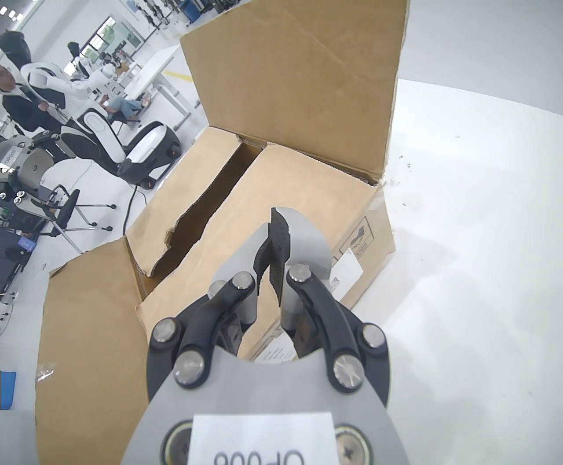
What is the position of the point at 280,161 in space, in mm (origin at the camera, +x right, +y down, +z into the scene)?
(7, -60, 204)

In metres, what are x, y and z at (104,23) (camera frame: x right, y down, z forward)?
(-3.485, -4.188, 3.970)

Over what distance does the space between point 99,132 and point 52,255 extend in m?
2.35

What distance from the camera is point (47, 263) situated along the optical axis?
2.88 metres

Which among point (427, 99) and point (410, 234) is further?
point (427, 99)

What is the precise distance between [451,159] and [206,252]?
0.34 metres

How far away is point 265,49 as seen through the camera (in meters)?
0.16

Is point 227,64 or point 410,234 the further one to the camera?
point 410,234

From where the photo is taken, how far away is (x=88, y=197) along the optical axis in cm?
306.3

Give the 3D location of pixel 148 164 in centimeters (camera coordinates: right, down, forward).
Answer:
(-119.8, -57.1, 202.7)

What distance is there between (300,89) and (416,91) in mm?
336

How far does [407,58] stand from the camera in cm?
120.7

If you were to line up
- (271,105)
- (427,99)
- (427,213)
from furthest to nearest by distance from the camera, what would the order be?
1. (427,99)
2. (427,213)
3. (271,105)

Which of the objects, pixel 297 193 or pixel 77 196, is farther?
pixel 77 196

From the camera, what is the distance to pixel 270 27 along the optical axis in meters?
0.14

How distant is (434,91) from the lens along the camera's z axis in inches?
13.19

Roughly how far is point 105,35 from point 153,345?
21.681ft

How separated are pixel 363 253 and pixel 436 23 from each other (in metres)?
1.93

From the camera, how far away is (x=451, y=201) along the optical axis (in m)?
0.26

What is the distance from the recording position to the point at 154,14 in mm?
4207

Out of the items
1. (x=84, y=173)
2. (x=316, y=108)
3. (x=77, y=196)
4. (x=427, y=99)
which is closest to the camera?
(x=316, y=108)

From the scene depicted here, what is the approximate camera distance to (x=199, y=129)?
2.16 m

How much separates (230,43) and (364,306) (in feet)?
1.06
